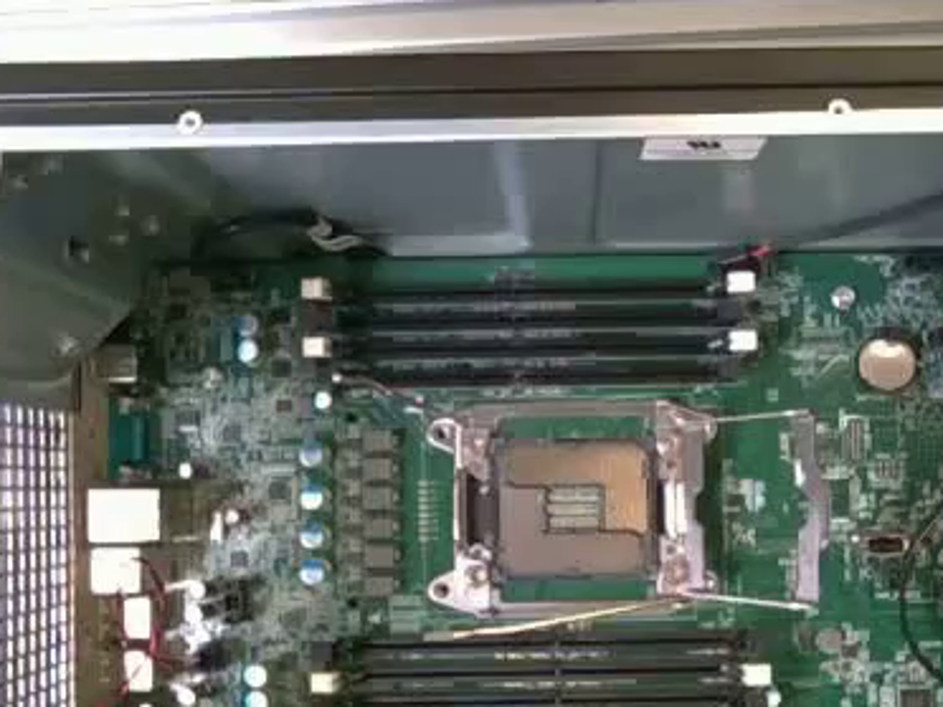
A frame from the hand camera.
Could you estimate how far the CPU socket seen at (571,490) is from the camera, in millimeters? 358 mm
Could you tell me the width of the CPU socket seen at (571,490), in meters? 0.086 m
